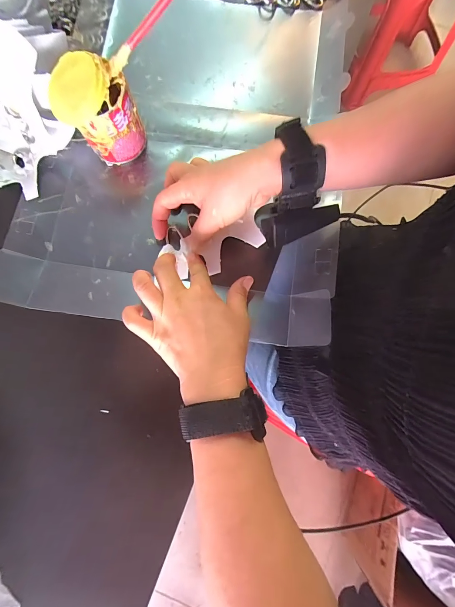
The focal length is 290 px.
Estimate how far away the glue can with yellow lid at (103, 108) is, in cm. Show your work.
Endpoints: (55, 65), (145, 147)
Actual size ≈ 12.6 cm
Size in pixels = sqrt((145 - 55)^2 + (147 - 65)^2) = 122 px
Depth = focal length * actual size / size in pixels = 290 * 12.6 / 122 = 30.0 cm
